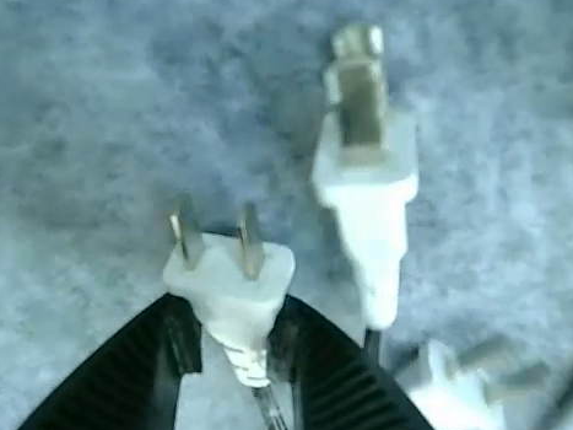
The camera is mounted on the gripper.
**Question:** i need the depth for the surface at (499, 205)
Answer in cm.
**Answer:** That's 10.5 cm.

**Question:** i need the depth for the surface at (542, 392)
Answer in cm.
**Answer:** That's 13.7 cm.

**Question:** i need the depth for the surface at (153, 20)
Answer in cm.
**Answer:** That's 9.4 cm.

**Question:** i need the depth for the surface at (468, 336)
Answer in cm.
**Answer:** That's 12.8 cm.

